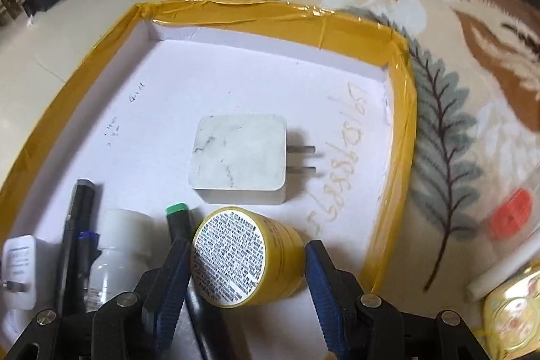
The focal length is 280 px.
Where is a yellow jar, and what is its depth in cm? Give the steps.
Position in the image: (236, 261)
Edges: (248, 210), (248, 306)
Size in pixels = 306 - 210 = 96 px
Actual size ≈ 3.6 cm
Distance from the camera = focal length * actual size / size in pixels = 280 * 3.6 / 96 = 10.5 cm
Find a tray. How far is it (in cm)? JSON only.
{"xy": [401, 87], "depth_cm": 13.5}
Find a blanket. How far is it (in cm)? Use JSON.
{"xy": [456, 64], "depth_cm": 17.2}
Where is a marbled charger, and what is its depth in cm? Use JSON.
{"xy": [238, 160], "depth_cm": 14.1}
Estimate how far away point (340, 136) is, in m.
0.164
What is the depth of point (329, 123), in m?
0.168
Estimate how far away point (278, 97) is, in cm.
18.2
